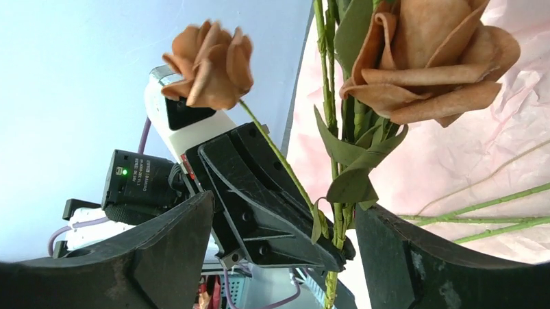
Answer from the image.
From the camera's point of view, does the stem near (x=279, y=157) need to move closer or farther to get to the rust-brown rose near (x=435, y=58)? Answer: closer
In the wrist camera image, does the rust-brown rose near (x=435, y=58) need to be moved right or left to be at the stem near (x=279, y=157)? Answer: left
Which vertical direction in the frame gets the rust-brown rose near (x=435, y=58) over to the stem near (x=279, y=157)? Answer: down
